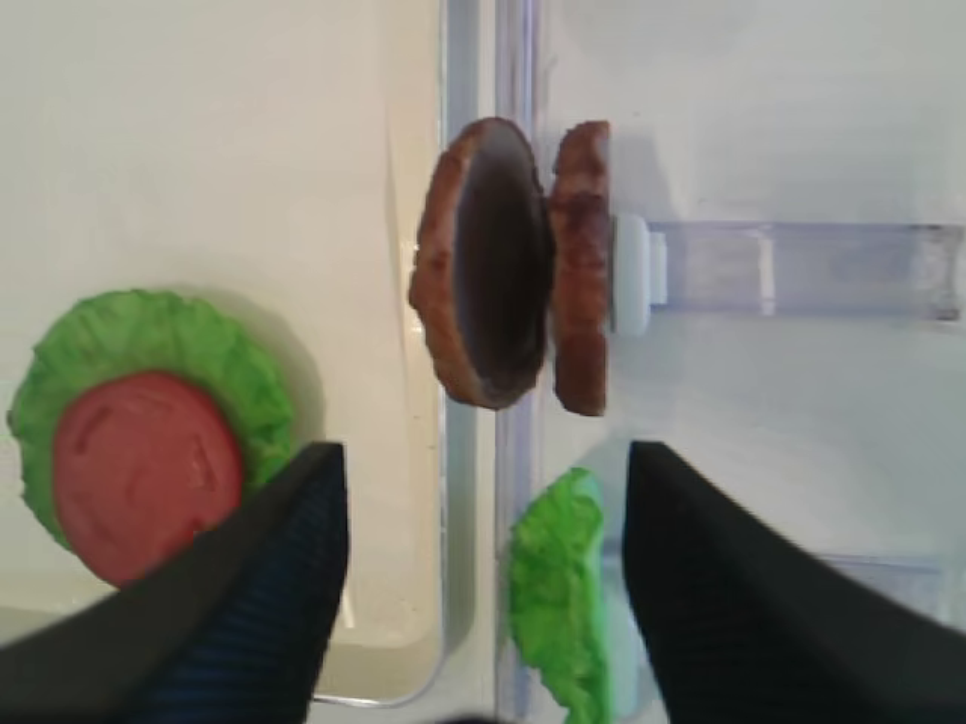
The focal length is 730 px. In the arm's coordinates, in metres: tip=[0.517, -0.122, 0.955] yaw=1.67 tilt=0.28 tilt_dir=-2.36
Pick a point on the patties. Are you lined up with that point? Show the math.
Patties: at (506, 287)
Going straight down, the gripper lands at: (554, 346)
Gap right in the picture ≈ -0.014 m
Gap up in the picture ≈ 0.023 m
Picture right, in the arm's axes = (cos(yaw), sin(yaw)) = (cos(1.67), sin(1.67)) = (-0.099, 0.995)
Picture up, in the arm's axes = (-sin(yaw), cos(yaw)) = (-0.995, -0.099)
Move = gap right × picture right + gap up × picture up = -0.014 × (-0.099, 0.995) + 0.023 × (-0.995, -0.099) = (-0.021, -0.016) m
Target = tip + move = (0.517, -0.122) + (-0.021, -0.016) = (0.496, -0.138) m
Distance to move = √((-0.021)² + (-0.016)²) = 0.026 m
Lined up (within 0.02 m)? 0.026 ≥ 0.02, so no
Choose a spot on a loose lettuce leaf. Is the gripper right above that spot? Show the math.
Loose lettuce leaf: at (559, 602)
Going straight down, the gripper lands at: (554, 346)
Gap right in the picture ≈ 0.004 m
Gap up in the picture ≈ -0.102 m
Picture right, in the arm's axes = (cos(yaw), sin(yaw)) = (cos(1.67), sin(1.67)) = (-0.099, 0.995)
Picture up, in the arm's axes = (-sin(yaw), cos(yaw)) = (-0.995, -0.099)
Move = gap right × picture right + gap up × picture up = 0.004 × (-0.099, 0.995) + (-0.102) × (-0.995, -0.099) = (0.101, 0.014) m
Target = tip + move = (0.517, -0.122) + (0.101, 0.014) = (0.618, -0.108) m
Distance to move = √(0.101² + 0.014²) = 0.102 m
Lined up (within 0.02 m)? 0.102 ≥ 0.02, so no
